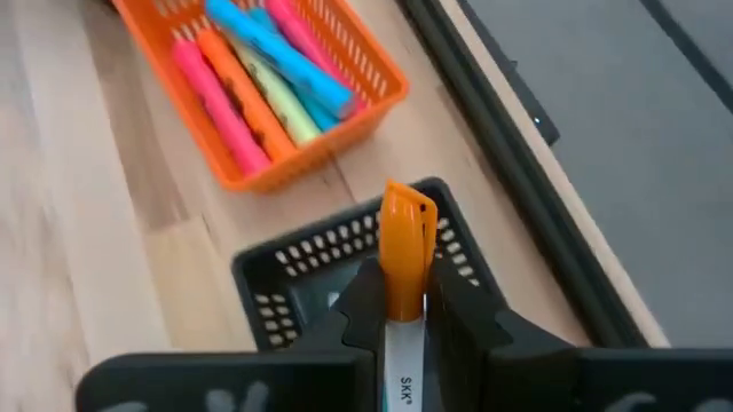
direction to move the black basket at column 293, row 270 to reach the orange-capped marker at column 408, row 218, left or right: right
Which way the orange-capped marker at column 408, row 218 moves to reach the orange basket at column 154, row 17, left or right in the image: left.
Pushing the orange basket at column 154, row 17 to the orange-capped marker at column 408, row 218 moves it, in depth from the camera, closer
The way the orange-capped marker at column 408, row 218 must go, vertically in the frame, to land at the orange basket at column 154, row 17 is up.
Camera depth of the black basket at column 293, row 270 relative to the orange-capped marker at column 408, row 218: farther.
